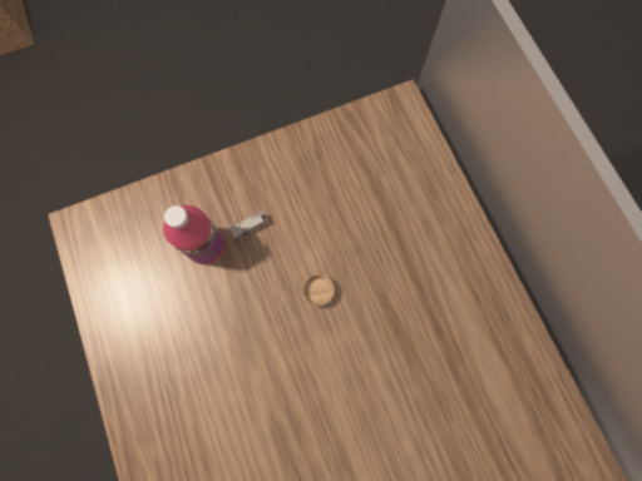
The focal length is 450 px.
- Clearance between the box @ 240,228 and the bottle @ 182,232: 1.7 cm
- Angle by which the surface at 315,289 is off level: 0 degrees
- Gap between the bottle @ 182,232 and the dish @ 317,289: 15.5 cm
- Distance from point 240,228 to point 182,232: 14.3 cm
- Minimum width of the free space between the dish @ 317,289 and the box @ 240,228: 12.6 cm
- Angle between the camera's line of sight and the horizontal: 75 degrees
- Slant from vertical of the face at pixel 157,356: 90 degrees
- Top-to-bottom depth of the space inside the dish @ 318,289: 1.5 cm
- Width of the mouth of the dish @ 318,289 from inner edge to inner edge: 5.1 cm
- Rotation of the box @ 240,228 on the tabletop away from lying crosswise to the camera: 29 degrees
